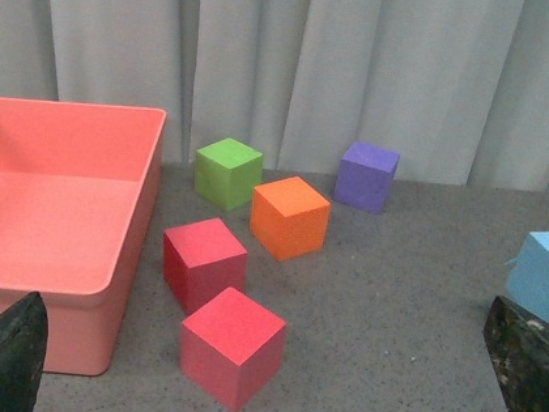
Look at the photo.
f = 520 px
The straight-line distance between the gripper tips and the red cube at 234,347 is 12 inches.
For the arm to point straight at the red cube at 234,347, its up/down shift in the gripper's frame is 8 inches down.
